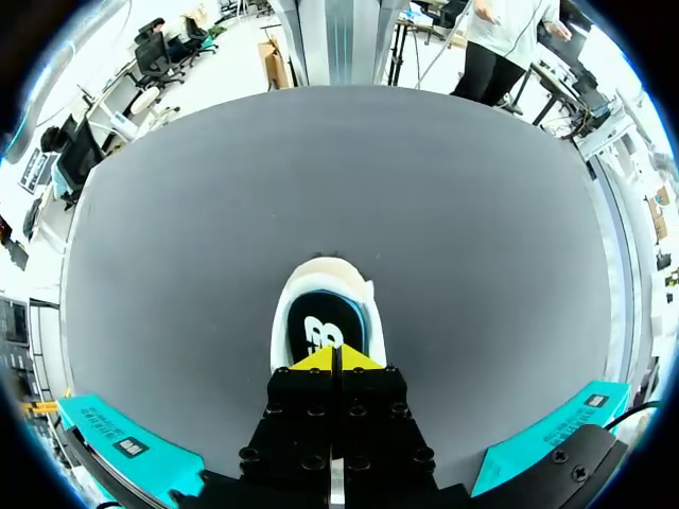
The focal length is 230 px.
Input: The point at [383, 155] is how far from the camera?
A) 0.156 m
B) 0.297 m
Output: B
Input: depth of the point at [452, 183]
A) 0.285 m
B) 0.087 m
C) 0.158 m
Output: A
Input: Along the viewing direction, how far away is the point at [341, 255]?
A) 0.262 m
B) 0.052 m
C) 0.089 m
D) 0.153 m
Output: A
